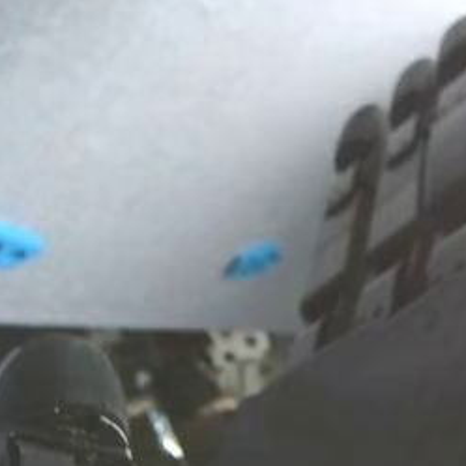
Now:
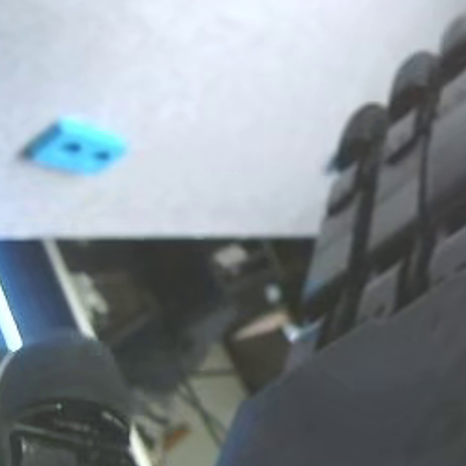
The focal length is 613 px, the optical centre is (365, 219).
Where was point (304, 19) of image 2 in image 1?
[224, 154]
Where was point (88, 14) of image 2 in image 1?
[39, 141]
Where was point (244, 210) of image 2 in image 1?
[140, 305]
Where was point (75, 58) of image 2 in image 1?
[17, 174]
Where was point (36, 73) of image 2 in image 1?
out of view
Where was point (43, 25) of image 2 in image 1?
out of view
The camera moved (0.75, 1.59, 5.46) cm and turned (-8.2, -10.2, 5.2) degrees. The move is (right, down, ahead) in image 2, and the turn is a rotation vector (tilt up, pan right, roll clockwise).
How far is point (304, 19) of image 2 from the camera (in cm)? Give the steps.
In image 1: (224, 154)
Lens distortion: small
With the camera's turn undone = (224, 154) rotated by (8.2, 10.2, -5.2) degrees = (324, 74)
Shift in y = 74 − 19 = 55 px
Pixels from centre = 74 − 219 = -145 px
Depth = (focal length × move down − pixels from centre × move ahead) / shift = (613 × 1.59 − (-145) × 5.46) / 55 = (974.67 − (-791.7)) / 55 = 1766.37 / 55 = 32.1 cm
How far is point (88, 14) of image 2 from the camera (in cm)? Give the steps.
In image 1: (39, 141)
Lens distortion: small
With the camera's turn undone = (39, 141) rotated by (8.2, 10.2, -5.2) degrees = (153, 83)
Shift in y = 83 − 14 = 69 px
Pixels from centre = 83 − 219 = -136 px
Depth = (focal length × move down − pixels from centre × move ahead) / shift = (613 × 1.59 − (-136) × 5.46) / 69 = (974.67 − (-742.56)) / 69 = 1717.23 / 69 = 24.9 cm
